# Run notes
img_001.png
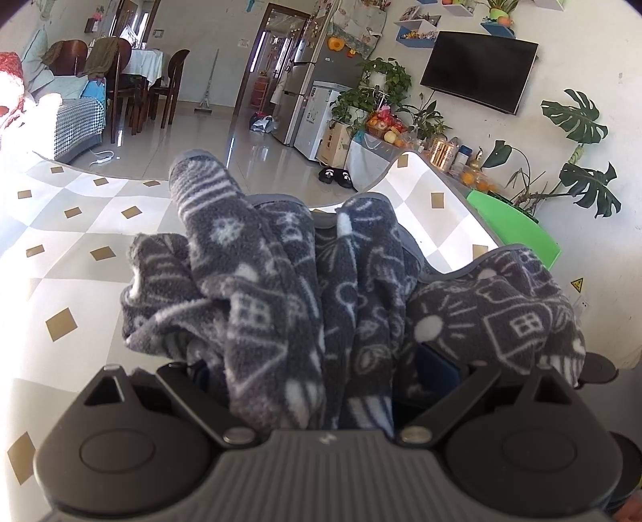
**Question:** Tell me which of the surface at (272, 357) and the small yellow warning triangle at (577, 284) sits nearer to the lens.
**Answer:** The surface at (272, 357), I think.

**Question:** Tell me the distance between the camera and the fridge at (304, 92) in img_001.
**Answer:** The fridge at (304, 92) in img_001 sits about 249 centimeters away.

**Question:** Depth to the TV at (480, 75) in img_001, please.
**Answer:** Roughly 136 centimeters.

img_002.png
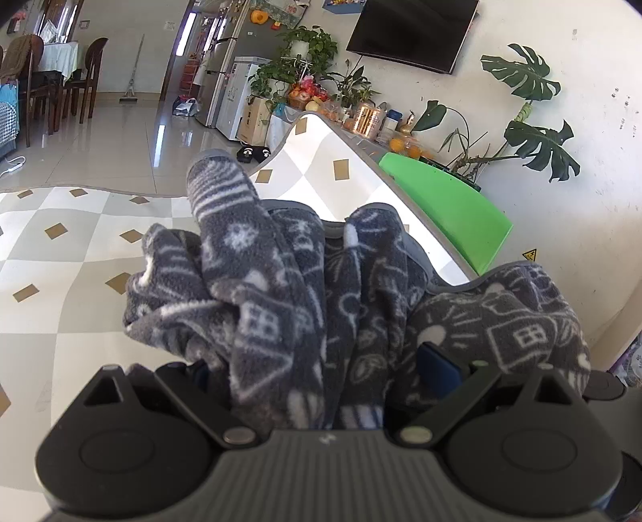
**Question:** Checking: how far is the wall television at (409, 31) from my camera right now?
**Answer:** The wall television at (409, 31) sits about 123 centimeters away.

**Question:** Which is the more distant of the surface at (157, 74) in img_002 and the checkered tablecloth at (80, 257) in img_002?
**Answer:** Looks like the surface at (157, 74) in img_002.

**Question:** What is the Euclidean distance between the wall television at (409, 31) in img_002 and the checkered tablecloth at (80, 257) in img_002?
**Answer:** roughly 184 centimeters

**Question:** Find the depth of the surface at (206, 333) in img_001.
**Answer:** Maybe 9 centimeters.

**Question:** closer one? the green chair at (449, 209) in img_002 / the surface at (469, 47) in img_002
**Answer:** I'd say the green chair at (449, 209) in img_002.

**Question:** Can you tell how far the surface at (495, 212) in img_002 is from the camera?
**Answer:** Roughly 44 centimeters from the viewpoint.

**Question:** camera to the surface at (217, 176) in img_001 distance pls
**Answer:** 11 centimeters.

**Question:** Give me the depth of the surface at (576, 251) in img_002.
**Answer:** Its depth is about 89 centimeters.

